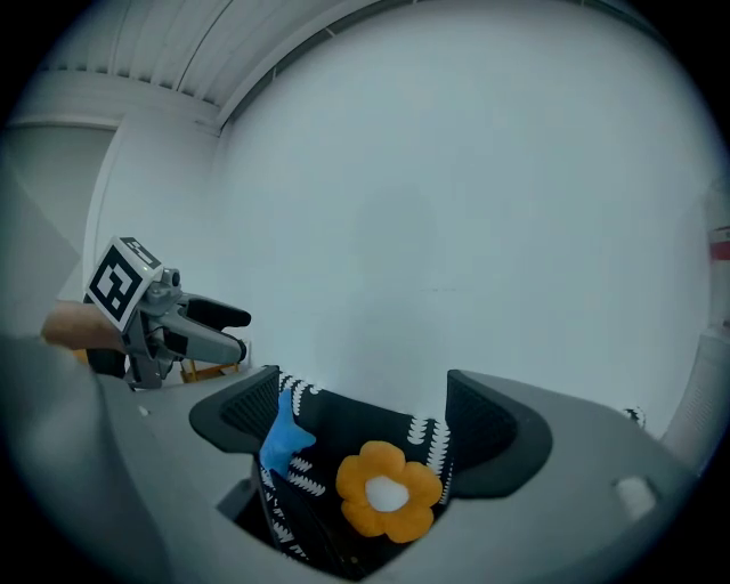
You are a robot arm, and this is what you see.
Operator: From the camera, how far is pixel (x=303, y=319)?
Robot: The estimated depth of pixel (x=303, y=319) from the camera is 60.1 centimetres.
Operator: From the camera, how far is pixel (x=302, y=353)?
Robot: The estimated depth of pixel (x=302, y=353) from the camera is 62.1 centimetres.
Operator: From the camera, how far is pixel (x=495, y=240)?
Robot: The estimated depth of pixel (x=495, y=240) from the camera is 31.2 centimetres.
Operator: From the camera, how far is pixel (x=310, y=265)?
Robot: The estimated depth of pixel (x=310, y=265) from the camera is 56.6 centimetres.
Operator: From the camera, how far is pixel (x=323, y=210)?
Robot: The estimated depth of pixel (x=323, y=210) from the camera is 52.6 centimetres.
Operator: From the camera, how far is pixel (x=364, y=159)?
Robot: The estimated depth of pixel (x=364, y=159) from the camera is 44.5 centimetres.
